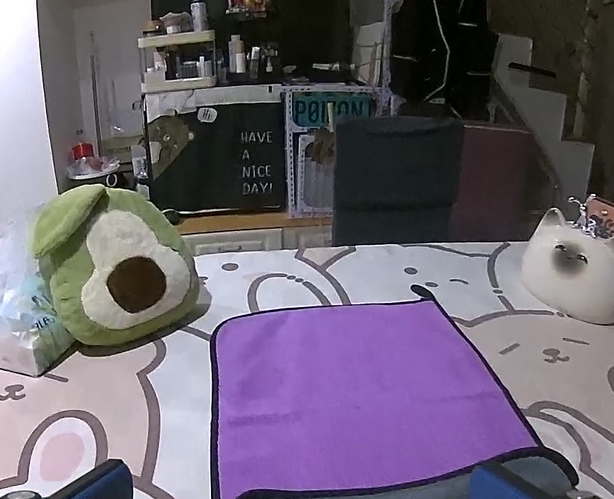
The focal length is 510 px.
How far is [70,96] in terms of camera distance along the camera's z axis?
7.165 feet

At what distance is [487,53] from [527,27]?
31.9cm

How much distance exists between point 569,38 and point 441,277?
6.931 ft

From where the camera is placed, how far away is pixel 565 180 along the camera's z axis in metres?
2.42

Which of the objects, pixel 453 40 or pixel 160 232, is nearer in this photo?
pixel 160 232

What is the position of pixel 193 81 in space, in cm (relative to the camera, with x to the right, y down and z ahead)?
(-47.7, -73.9, 209.5)

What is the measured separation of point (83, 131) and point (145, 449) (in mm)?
2336

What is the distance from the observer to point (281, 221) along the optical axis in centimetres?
233.1

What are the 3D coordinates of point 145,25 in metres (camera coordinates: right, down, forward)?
(-0.768, -1.131, 2.262)

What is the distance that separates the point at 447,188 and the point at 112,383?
1.19 m

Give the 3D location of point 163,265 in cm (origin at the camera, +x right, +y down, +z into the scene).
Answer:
(-16.3, 1.5, 56.8)

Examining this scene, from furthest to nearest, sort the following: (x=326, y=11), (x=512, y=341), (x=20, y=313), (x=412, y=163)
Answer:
1. (x=326, y=11)
2. (x=412, y=163)
3. (x=512, y=341)
4. (x=20, y=313)

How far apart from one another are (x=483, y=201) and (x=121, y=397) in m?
1.95

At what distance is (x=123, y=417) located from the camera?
445mm

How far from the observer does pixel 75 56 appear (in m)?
2.24

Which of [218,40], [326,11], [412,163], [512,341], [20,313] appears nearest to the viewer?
[20,313]

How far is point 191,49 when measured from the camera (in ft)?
6.88

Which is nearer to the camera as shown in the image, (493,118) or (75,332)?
(75,332)

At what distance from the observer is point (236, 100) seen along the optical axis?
2138mm

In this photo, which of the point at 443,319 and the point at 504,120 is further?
the point at 504,120

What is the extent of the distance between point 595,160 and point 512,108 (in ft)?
3.23

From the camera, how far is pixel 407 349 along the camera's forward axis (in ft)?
1.79

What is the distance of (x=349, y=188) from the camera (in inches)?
54.48
